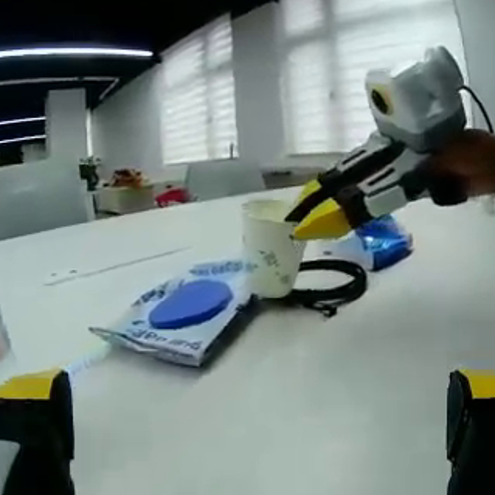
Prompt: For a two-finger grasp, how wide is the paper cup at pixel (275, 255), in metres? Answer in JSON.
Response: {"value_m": 0.056}

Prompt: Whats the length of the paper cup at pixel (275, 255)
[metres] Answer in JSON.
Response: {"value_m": 0.102}

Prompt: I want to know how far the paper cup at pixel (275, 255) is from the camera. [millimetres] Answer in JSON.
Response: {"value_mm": 307}

